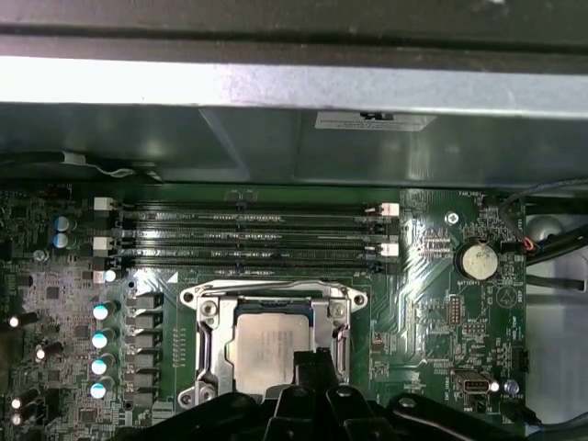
The true width of the coin battery at column 480, row 260 is 1 inch.
Judging by eye, the cpu cover at column 206, row 342 is 8 inches from the camera.
The depth of the coin battery at column 480, row 260 is 8 inches.
